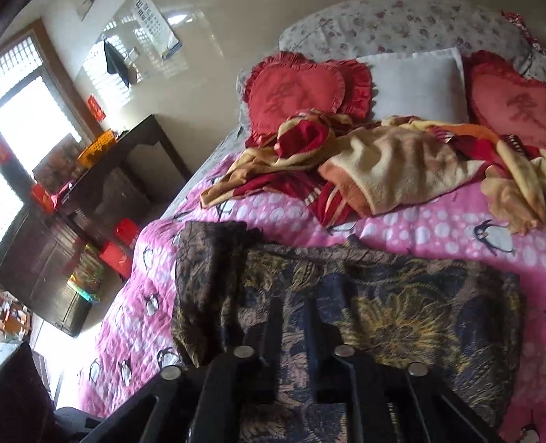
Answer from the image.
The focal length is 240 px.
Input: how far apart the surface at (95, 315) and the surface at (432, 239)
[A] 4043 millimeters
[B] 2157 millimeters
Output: B
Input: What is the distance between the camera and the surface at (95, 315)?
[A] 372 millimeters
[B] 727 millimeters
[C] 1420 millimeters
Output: C
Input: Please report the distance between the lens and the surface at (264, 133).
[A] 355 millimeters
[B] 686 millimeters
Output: B
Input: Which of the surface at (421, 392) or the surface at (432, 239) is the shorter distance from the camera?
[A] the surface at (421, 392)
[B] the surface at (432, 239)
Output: A
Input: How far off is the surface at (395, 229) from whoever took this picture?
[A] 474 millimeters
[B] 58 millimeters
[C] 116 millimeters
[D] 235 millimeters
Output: D
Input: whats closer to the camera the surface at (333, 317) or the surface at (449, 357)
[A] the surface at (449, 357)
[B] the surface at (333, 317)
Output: A
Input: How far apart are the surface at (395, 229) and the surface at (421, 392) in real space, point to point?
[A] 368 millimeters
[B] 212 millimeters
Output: B
